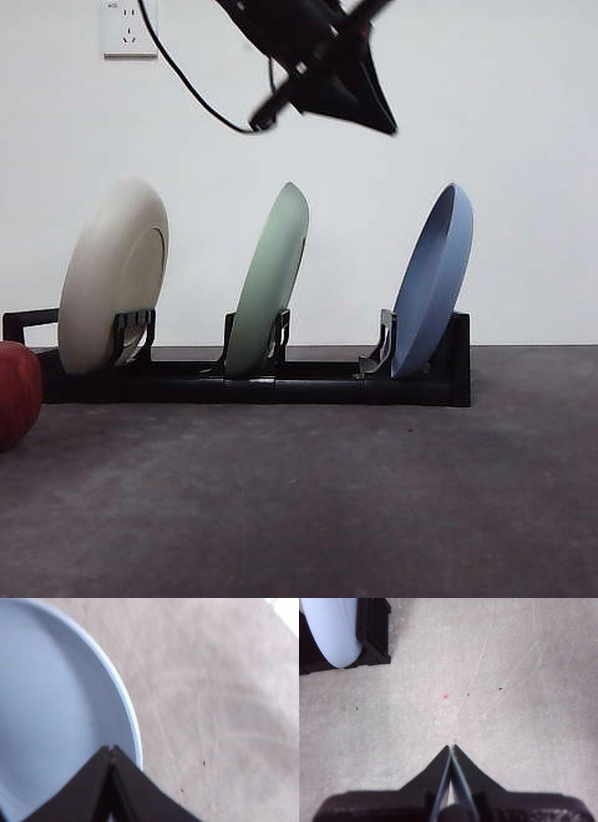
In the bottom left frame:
the blue plate @ [21, 690] left/right of gripper: left
jaw tips to the blue plate @ [21, 690] forward along the gripper's axis (centimetres): 16.3
